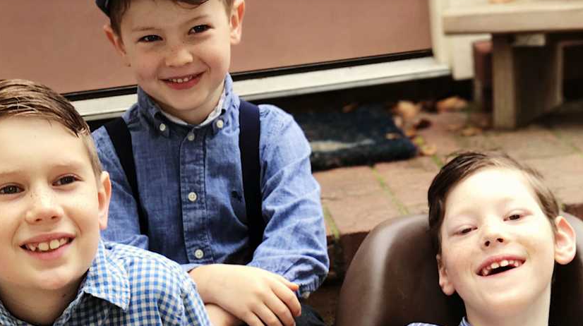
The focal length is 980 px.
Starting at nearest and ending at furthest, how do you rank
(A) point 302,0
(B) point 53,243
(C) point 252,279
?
(B) point 53,243 < (C) point 252,279 < (A) point 302,0

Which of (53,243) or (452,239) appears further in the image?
(452,239)

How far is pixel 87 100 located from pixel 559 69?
1.70 m

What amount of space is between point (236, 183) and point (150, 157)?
21 centimetres

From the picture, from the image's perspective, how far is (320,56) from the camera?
323 cm

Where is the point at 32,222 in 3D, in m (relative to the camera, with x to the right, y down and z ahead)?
(-0.45, 0.10, 1.70)

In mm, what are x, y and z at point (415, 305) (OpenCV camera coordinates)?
(273, 314, 2166)

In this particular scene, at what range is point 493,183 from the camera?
6.76 feet

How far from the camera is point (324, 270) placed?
223cm

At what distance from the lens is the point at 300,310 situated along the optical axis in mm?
2078

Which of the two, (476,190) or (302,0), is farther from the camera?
(302,0)

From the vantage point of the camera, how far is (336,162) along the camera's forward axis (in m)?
3.11

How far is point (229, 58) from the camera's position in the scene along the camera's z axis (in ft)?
7.30

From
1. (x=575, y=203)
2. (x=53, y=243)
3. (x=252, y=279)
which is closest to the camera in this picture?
(x=53, y=243)

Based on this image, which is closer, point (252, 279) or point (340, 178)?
point (252, 279)

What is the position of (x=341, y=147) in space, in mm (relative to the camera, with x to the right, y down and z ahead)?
(161, -51, 3141)

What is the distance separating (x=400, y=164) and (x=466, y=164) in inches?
39.1

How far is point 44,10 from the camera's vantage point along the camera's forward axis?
3042mm

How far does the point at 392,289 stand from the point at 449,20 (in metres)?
1.33

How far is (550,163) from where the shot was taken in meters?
3.02

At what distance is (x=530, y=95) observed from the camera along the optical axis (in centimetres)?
339

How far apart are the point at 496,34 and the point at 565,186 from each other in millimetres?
669

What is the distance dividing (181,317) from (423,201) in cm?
116
